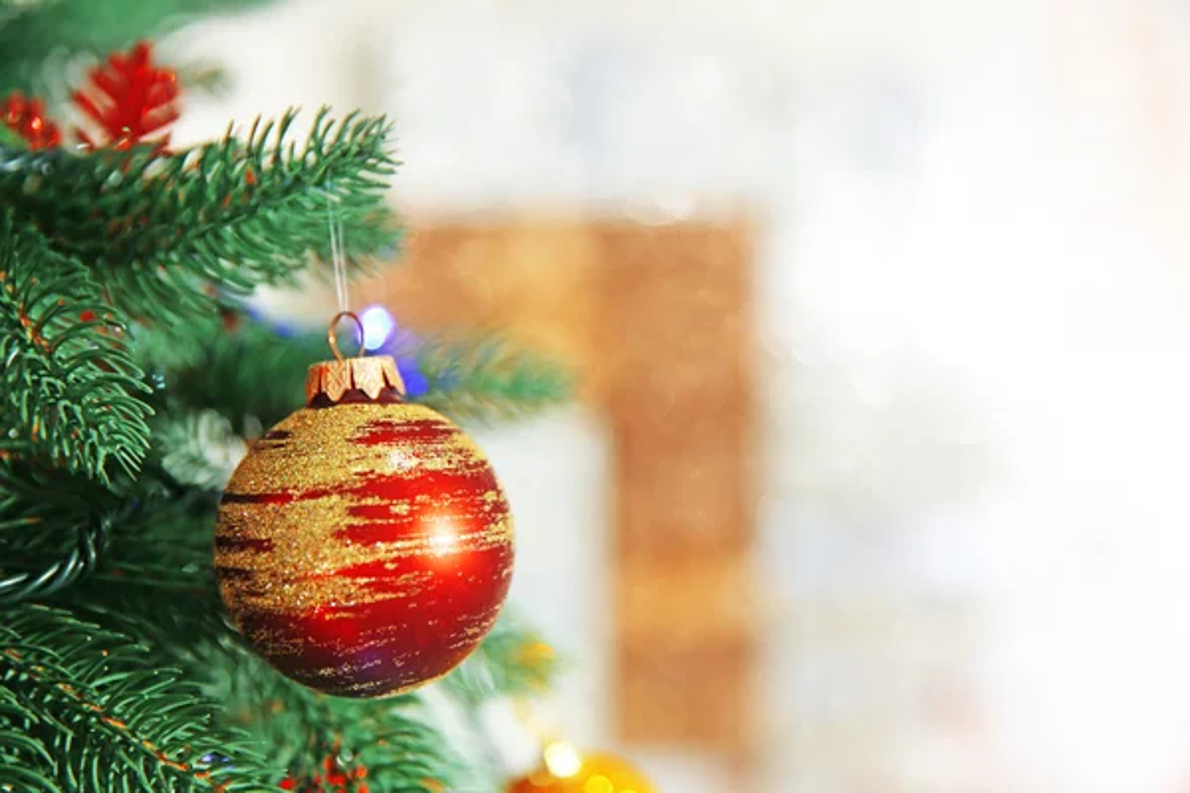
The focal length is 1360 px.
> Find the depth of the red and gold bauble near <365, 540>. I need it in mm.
248mm
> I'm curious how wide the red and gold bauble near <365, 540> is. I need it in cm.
6.2cm
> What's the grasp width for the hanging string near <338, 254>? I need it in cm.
0.3cm
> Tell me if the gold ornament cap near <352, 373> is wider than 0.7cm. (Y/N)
Y
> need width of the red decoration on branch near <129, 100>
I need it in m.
0.023m
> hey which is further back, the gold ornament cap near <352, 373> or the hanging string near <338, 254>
the hanging string
